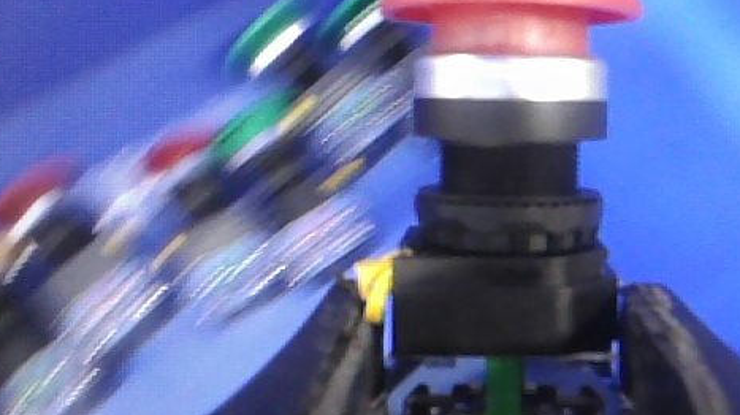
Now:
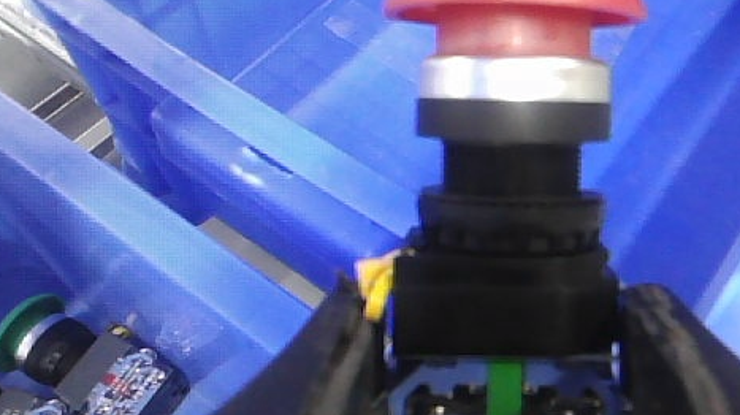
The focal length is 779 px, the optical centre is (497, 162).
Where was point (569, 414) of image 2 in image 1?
moved
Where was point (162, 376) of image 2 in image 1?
hidden
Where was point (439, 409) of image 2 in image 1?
moved
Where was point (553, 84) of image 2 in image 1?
moved
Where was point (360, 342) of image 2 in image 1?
on the gripper
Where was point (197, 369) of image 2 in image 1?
hidden
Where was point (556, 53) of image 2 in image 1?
moved
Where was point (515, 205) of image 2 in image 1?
moved
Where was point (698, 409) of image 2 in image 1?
on the gripper
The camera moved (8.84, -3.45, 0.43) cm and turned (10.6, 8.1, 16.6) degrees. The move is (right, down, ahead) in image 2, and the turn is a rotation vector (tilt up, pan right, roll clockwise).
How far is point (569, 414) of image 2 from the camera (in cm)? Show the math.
In image 1: it moved, so can't triangulate
Estimated depth: about 10.8 cm
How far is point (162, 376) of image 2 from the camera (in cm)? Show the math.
In image 1: hidden, so can't triangulate
Estimated depth: about 33.5 cm
